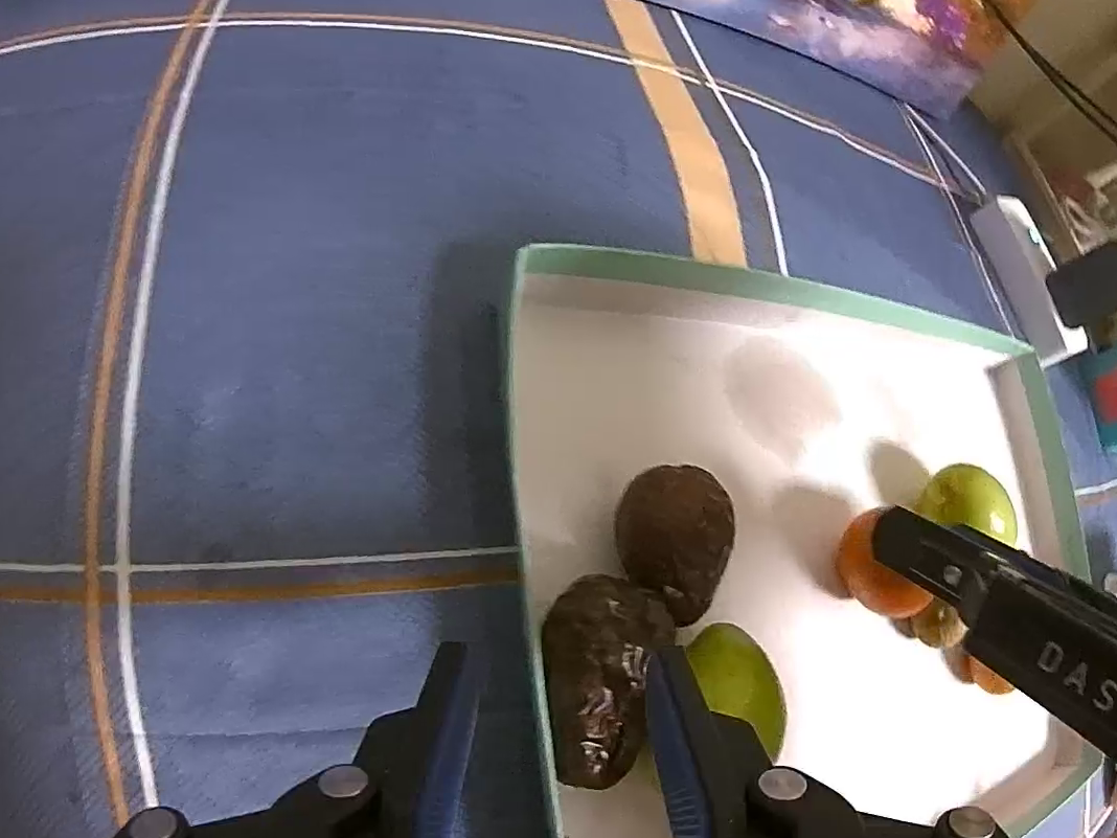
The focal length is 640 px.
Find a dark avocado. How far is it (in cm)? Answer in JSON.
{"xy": [676, 525], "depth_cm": 16.5}
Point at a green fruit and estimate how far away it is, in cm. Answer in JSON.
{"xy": [738, 682], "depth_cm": 15.7}
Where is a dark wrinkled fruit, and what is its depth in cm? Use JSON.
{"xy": [602, 687], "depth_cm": 14.6}
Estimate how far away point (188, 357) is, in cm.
16.0
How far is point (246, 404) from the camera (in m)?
0.164
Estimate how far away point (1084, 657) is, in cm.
8.6
